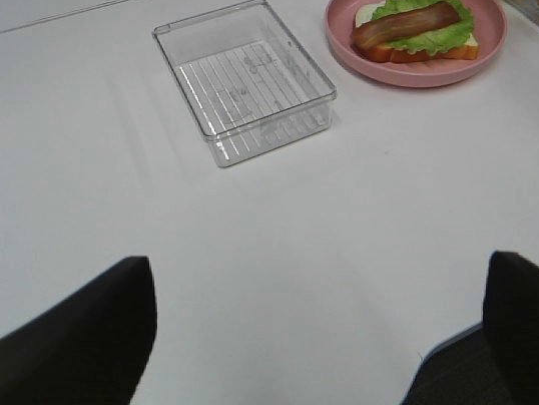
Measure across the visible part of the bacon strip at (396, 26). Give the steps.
Actual span: about 12.1 cm
Endpoints: (352, 40), (455, 10)
Span in pixels = sqrt((455 - 352)^2 + (40 - 10)^2) = 107 px
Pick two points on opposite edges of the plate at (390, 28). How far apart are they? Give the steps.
Actual span: about 20.4 cm
Endpoints: (326, 28), (506, 28)
Span in pixels = 506 - 326 = 180 px
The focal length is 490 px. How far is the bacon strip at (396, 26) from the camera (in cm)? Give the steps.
Depth = focal length * actual span / span in pixels = 490 * 12.1 / 107 = 55.4 cm
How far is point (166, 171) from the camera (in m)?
0.471
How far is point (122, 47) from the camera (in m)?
0.602
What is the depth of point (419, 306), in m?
0.374
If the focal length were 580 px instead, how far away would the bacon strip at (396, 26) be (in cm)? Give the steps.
Depth = focal length * actual span / span in pixels = 580 * 12.1 / 107 = 65.6 cm
